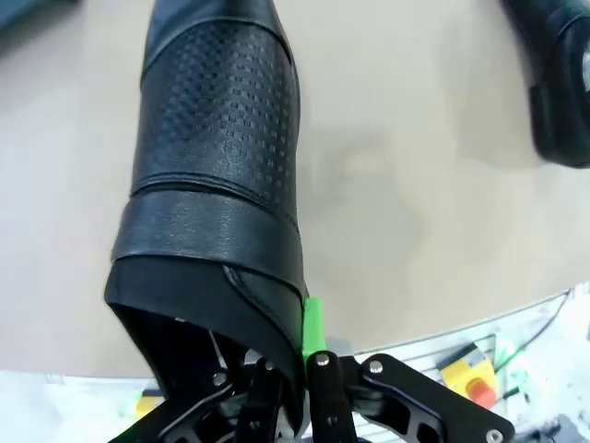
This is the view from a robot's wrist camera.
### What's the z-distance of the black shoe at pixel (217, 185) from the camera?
9.9 cm

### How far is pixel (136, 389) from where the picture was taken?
45.8 cm

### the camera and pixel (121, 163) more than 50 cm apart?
No

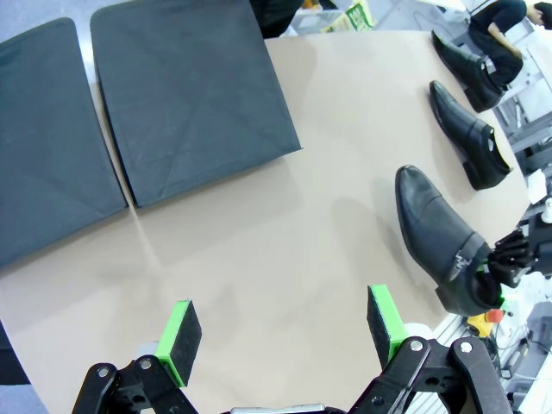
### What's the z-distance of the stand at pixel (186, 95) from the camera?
33.0 cm

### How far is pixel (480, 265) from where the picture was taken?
39.1 cm

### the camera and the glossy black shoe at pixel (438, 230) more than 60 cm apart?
No

